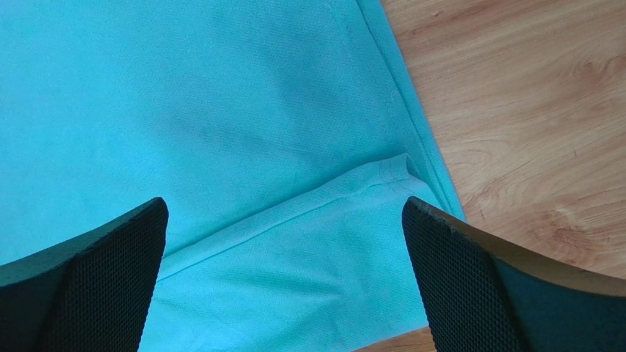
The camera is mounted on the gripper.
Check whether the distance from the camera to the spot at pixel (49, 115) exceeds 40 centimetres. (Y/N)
N

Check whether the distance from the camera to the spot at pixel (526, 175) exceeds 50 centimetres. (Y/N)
N

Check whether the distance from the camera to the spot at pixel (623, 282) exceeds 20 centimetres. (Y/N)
N

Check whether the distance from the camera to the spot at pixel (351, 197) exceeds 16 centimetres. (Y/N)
Y

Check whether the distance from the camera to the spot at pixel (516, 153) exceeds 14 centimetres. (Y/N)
Y

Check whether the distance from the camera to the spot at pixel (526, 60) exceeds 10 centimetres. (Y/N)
Y

